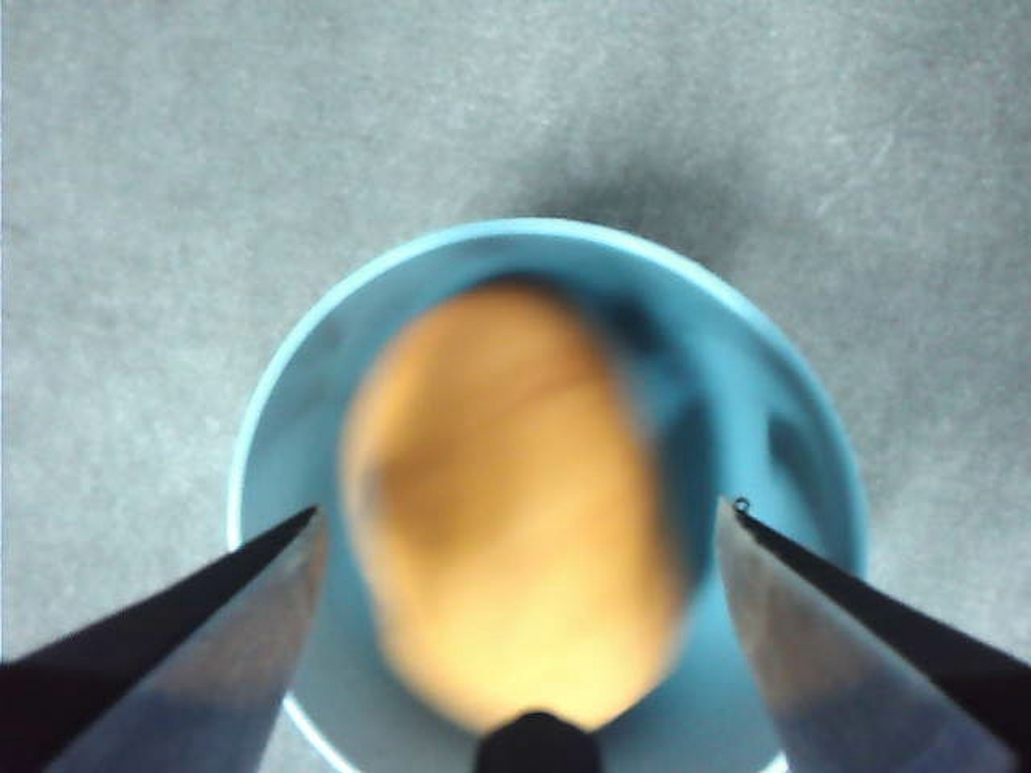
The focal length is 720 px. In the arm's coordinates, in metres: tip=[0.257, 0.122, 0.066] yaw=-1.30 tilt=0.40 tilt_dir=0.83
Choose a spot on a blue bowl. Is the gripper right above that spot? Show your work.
Blue bowl: at (774, 419)
Going straight down, the gripper lands at: (527, 524)
Error right in the image ≈ 0.045 m
Error up in the image ≈ 0.019 m
Image right, in the arm's axes = (cos(yaw), sin(yaw)) = (cos(-1.30), sin(-1.30)) = (0.267, -0.964)
Image up, in the arm's axes = (-sin(yaw), cos(yaw)) = (0.964, 0.267)
Move = error right × image right + error up × image up = 0.045 × (0.267, -0.964) + 0.019 × (0.964, 0.267) = (0.030, -0.038) m
Goal = tip + move = (0.257, 0.122) + (0.030, -0.038) = (0.287, 0.084) m
Distance to move = √(0.030² + (-0.038)²) = 0.048 m
Lined up (within 0.02 m)? 0.048 ≥ 0.02, so no
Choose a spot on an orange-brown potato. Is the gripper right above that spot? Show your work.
Orange-brown potato: at (508, 508)
Going straight down, the gripper lands at: (527, 524)
Error right in the image ≈ -0.003 m
Error up in the image ≈ 0.003 m
Image right, in the arm's axes = (cos(yaw), sin(yaw)) = (cos(-1.30), sin(-1.30)) = (0.267, -0.964)
Image up, in the arm's axes = (-sin(yaw), cos(yaw)) = (0.964, 0.267)
Move = error right × image right + error up × image up = -0.003 × (0.267, -0.964) + 0.003 × (0.964, 0.267) = (0.002, 0.004) m
Goal = tip + move = (0.257, 0.122) + (0.002, 0.004) = (0.259, 0.126) m
Distance to move = √(0.002² + 0.004²) = 0.004 m
Lined up (within 0.02 m)? 0.004 < 0.02, so yes
